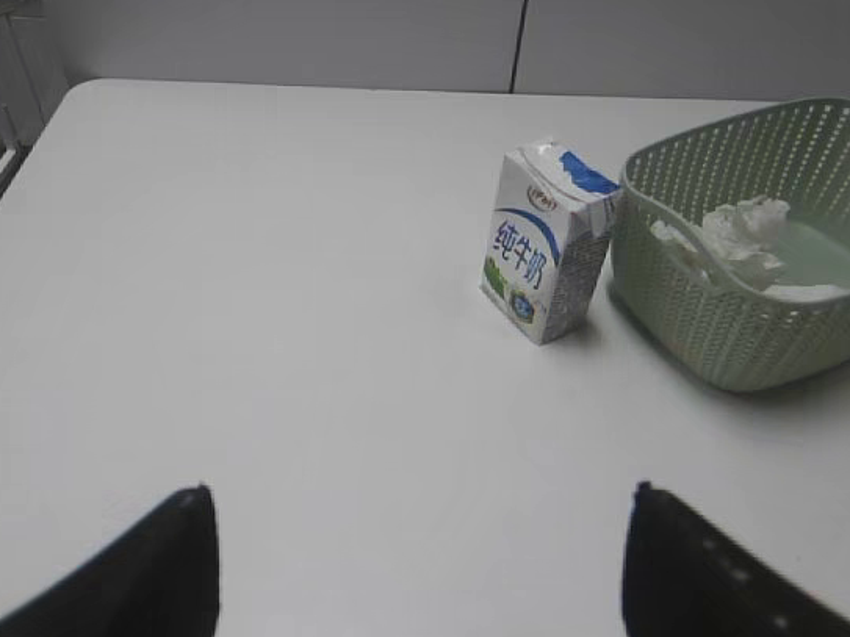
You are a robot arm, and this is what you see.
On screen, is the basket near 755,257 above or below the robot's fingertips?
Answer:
above
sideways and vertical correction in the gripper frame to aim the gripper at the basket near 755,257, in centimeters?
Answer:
right by 20.6 cm, then down by 4.8 cm
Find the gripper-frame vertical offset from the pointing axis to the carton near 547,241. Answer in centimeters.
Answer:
down by 2.8 cm
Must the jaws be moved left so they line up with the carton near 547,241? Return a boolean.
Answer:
false
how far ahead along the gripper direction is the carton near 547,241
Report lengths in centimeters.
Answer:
about 30.9 cm
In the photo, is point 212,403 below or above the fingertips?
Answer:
above
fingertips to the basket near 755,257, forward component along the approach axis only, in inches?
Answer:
about 13.8 in
